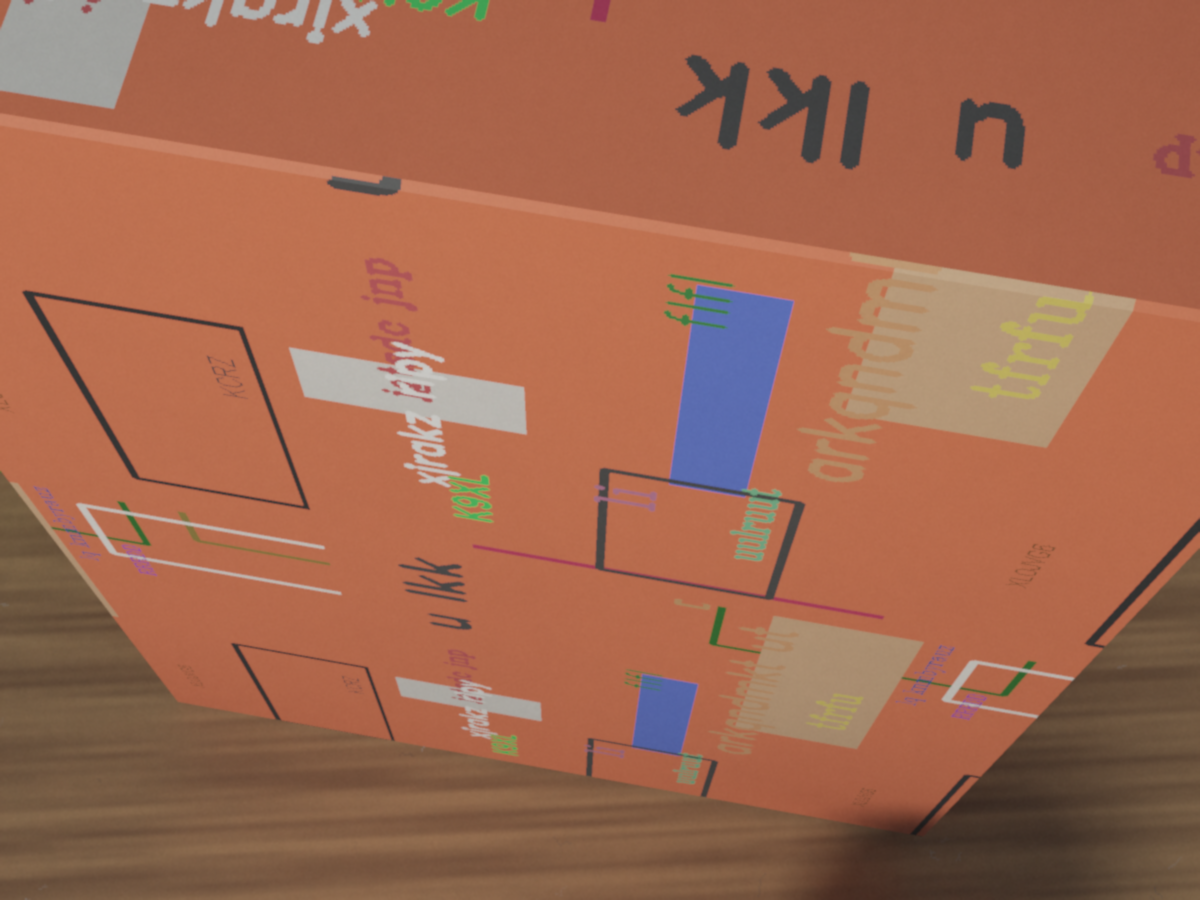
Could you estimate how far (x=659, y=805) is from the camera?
36.1 cm

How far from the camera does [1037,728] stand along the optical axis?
36.9cm

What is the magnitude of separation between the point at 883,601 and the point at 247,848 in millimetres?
173

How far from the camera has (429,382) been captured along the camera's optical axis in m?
0.198

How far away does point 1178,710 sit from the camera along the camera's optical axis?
14.60 inches

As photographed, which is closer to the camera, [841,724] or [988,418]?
[988,418]

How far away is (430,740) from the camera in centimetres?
35.8

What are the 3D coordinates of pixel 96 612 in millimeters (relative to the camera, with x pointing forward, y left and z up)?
(375, 107, -35)

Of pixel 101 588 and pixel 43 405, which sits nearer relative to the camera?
pixel 43 405

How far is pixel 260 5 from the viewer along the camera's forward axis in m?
0.168

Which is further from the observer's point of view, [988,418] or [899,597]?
[899,597]

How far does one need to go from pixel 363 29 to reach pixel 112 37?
0.023 m

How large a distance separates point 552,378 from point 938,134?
51mm

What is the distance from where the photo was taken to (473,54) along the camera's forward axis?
166mm

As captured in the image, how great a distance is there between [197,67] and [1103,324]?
0.285ft

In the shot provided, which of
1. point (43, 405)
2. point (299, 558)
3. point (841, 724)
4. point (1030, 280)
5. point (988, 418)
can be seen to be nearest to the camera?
point (1030, 280)

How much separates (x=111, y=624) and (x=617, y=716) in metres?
0.122

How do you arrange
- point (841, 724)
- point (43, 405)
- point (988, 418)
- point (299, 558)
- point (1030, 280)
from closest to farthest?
point (1030, 280) → point (988, 418) → point (43, 405) → point (299, 558) → point (841, 724)

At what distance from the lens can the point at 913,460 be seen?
7.64 inches

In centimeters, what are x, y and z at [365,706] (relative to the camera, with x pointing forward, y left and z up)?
(34.2, 4.5, -5.0)

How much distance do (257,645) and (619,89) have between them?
6.95 inches

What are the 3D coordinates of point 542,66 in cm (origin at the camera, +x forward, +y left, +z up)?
(16.5, 0.5, 3.6)

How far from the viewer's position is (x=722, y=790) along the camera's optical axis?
353 mm
